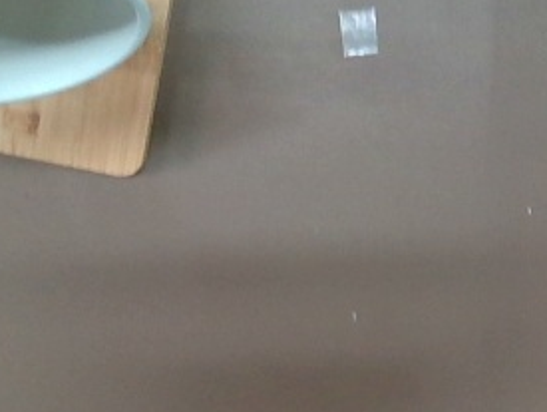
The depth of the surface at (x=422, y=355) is 55 cm.
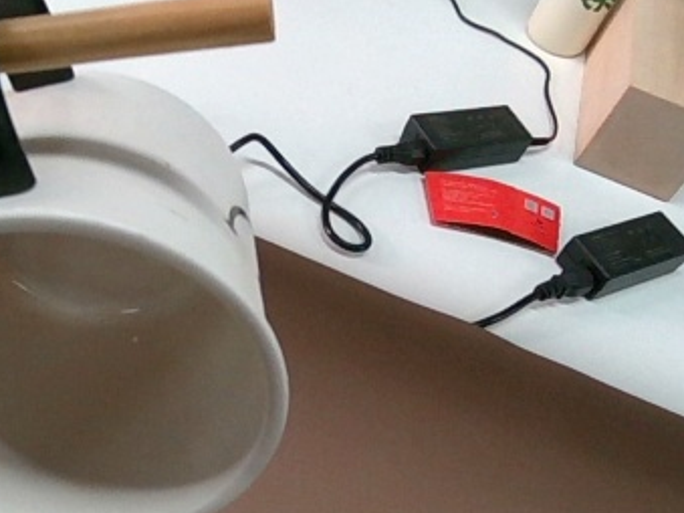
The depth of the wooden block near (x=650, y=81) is 71 cm.
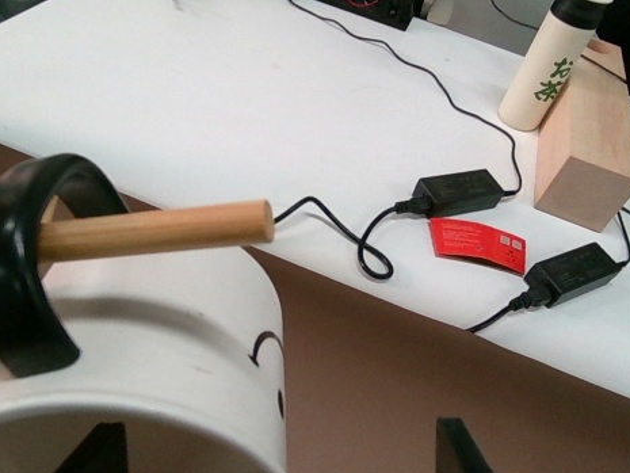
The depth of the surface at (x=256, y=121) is 70 cm.
